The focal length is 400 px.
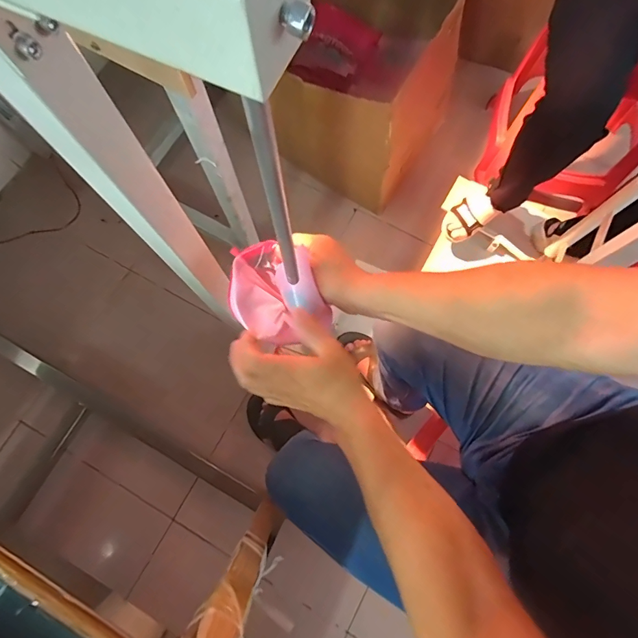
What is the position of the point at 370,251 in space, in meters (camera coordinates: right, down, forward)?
(0.163, -0.214, 1.265)

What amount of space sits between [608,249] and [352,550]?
643mm

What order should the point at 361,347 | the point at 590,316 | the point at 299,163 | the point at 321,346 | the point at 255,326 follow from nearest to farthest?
the point at 590,316 < the point at 321,346 < the point at 255,326 < the point at 361,347 < the point at 299,163

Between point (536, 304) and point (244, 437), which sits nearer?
point (536, 304)

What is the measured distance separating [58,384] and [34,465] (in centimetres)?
23.4

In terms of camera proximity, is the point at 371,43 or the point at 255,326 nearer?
the point at 255,326

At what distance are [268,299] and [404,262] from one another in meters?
0.835

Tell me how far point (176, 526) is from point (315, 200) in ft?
3.274

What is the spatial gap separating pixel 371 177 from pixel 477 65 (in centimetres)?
62.0

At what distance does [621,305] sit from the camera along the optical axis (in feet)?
0.979

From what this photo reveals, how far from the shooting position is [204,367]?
1054mm

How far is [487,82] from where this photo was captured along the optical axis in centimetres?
131.8

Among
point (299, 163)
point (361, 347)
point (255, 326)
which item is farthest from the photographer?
point (299, 163)

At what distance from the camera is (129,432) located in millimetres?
979

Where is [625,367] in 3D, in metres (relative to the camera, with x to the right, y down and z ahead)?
(0.235, 0.037, 0.307)

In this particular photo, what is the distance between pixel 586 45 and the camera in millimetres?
716

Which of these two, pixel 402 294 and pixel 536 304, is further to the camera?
pixel 402 294

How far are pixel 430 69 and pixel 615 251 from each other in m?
0.666

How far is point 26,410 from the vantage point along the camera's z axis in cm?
116.5

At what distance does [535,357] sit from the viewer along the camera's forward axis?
0.369 metres

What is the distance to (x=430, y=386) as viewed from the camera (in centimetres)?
60.0

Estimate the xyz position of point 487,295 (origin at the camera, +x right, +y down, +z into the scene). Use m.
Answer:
(0.154, -0.021, 0.367)

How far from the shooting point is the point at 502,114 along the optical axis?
1145mm
